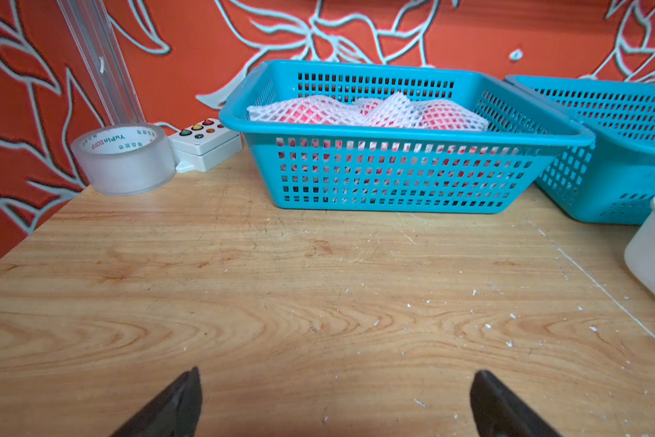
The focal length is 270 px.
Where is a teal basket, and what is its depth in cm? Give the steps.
Position in the image: (323, 165)
Endpoints: (240, 131), (564, 149)
Apparent span = √((564 − 240)² + (149 − 131)²) = 324 px
True span ≈ 29.3 cm
Depth = focal length × true span ÷ apparent span = 270 × 29.3 ÷ 324 = 24.4 cm
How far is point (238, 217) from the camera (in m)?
0.304
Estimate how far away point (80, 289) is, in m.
0.226
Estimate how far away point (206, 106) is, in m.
0.427
